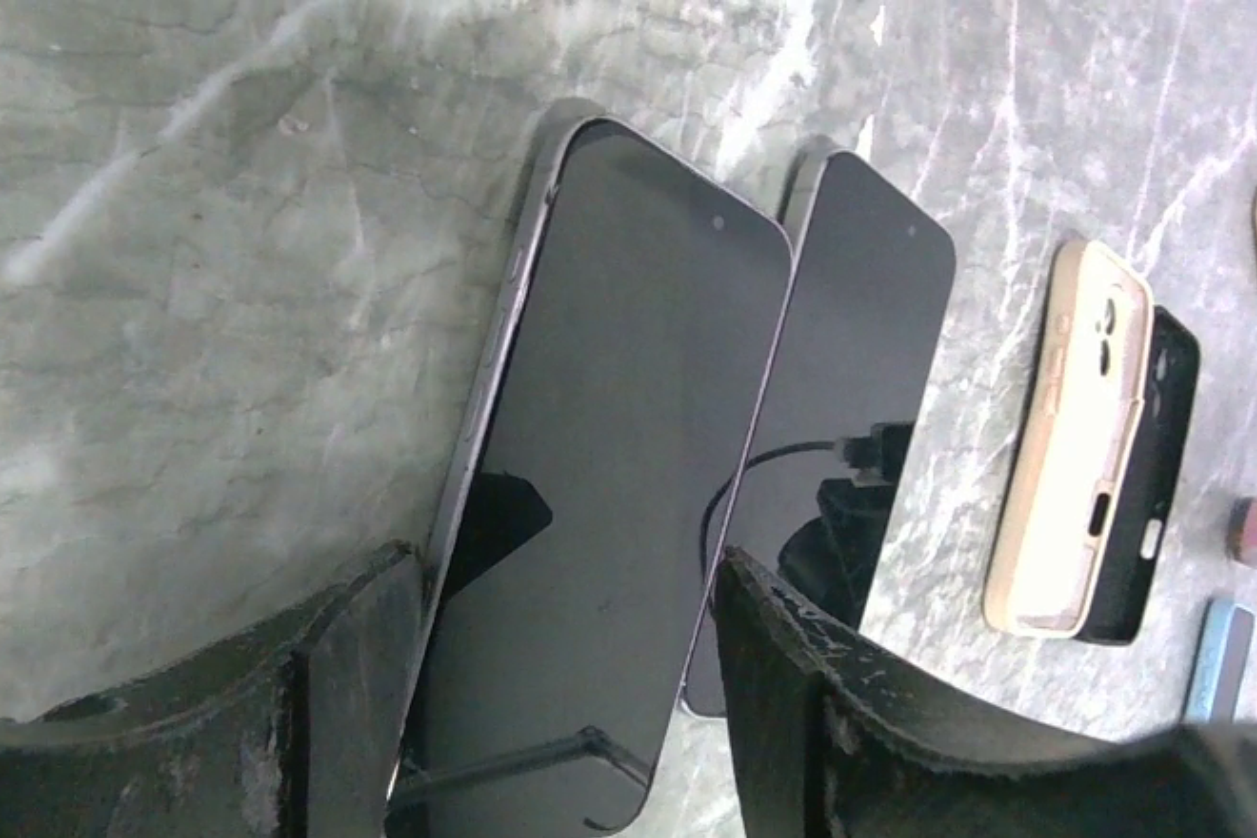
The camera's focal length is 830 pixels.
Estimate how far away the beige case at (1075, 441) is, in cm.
33.4
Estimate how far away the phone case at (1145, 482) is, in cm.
39.2
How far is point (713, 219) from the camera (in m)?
0.18
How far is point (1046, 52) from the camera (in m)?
0.28
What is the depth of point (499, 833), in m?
0.17
